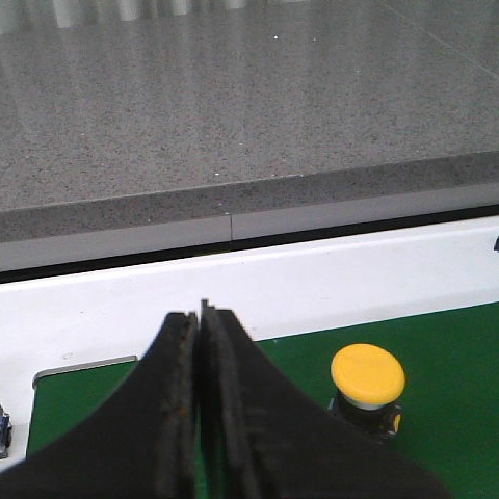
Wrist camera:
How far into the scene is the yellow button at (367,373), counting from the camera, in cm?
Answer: 27.9
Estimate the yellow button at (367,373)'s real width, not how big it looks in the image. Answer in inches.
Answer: 1.5
